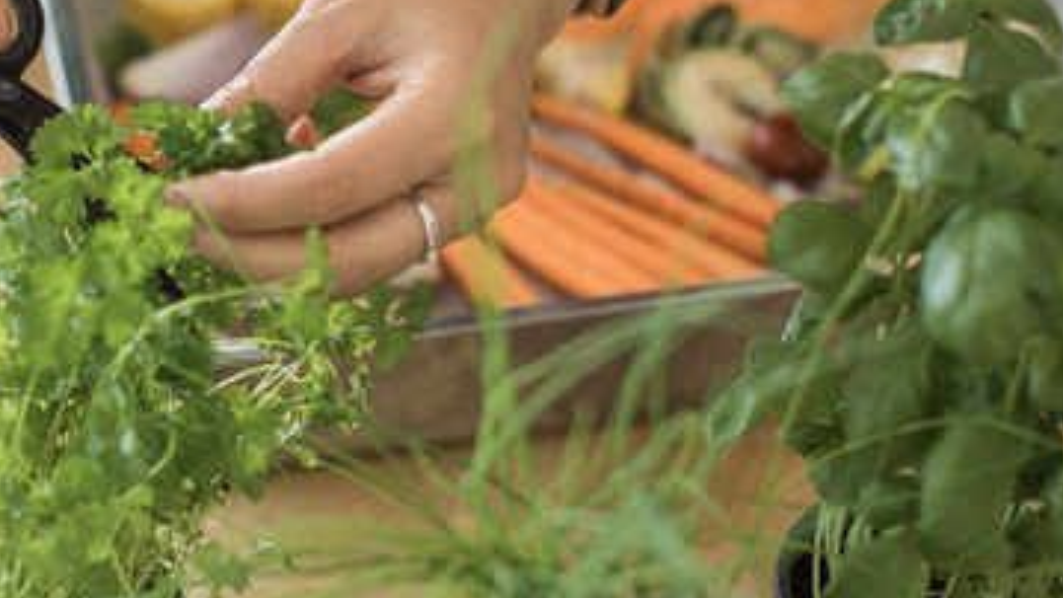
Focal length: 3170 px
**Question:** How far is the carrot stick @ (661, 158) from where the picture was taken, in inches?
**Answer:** approx. 49.7 inches

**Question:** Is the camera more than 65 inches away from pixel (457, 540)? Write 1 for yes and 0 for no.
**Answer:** 0

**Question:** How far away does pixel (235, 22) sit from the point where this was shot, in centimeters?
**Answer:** approx. 132.2 centimeters

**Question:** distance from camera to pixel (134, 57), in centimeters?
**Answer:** approx. 130.6 centimeters

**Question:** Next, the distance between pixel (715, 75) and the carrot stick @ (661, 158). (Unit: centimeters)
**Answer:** approx. 6.7 centimeters

